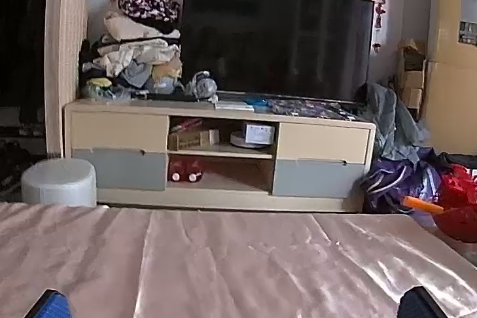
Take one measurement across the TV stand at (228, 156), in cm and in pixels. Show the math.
Physical size ≈ 146.3 cm
Edges: (64, 150), (369, 162)
Size in pixels = √((369 − 64)² + (162 − 150)²) = 305 px
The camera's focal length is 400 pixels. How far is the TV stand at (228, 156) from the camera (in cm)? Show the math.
Distance from the camera = focal length × physical size ÷ size in pixels = 400 × 146.3 ÷ 305 = 191.9 cm
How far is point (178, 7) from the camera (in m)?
2.01
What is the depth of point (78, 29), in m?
1.85
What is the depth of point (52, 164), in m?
1.59
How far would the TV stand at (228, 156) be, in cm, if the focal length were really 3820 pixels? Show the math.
Distance from the camera = focal length × physical size ÷ size in pixels = 3820 × 146.3 ÷ 305 = 1832.3 cm
